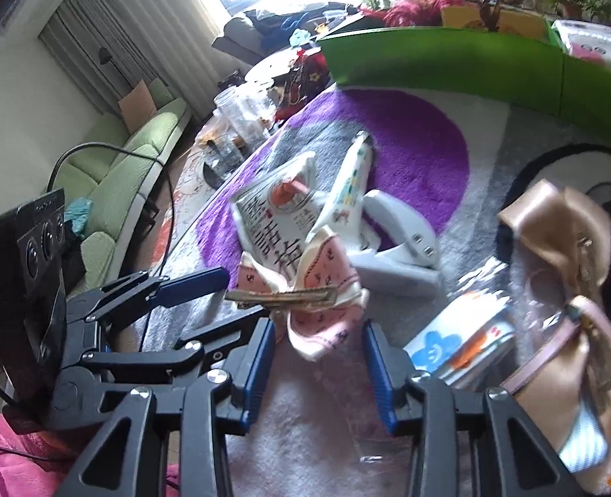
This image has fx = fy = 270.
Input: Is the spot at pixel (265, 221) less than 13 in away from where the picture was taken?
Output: Yes.
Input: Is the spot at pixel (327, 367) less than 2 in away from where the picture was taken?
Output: No.
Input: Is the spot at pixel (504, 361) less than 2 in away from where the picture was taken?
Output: No.
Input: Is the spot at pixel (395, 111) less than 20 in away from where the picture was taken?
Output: Yes.
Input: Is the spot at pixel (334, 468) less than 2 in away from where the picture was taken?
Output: No.
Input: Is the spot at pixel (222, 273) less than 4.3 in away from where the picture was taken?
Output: No.
